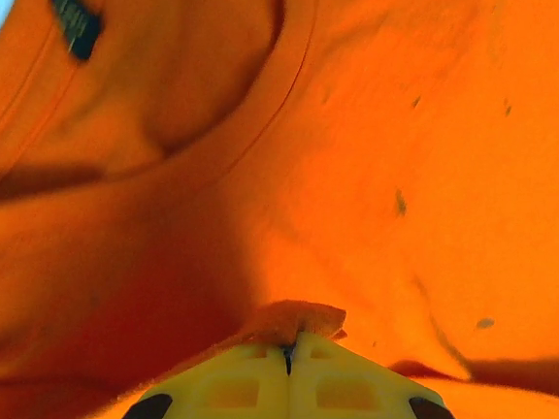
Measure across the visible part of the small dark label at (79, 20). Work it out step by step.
Real span ≈ 1.1 cm
Edges: (61, 27), (96, 14)
Span in pixels = √((96 − 61)² + (27 − 14)²) = 37 px
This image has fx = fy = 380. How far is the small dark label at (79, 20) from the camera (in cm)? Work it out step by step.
Distance = focal length × real span / span in pixels = 380 × 1.1 / 37 = 11.3 cm
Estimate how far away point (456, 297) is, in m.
0.236
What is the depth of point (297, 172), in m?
0.165
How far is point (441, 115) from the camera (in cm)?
18.4
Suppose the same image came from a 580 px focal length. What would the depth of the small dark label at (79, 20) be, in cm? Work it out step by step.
Distance = focal length × real span / span in pixels = 580 × 1.1 / 37 = 17.2 cm
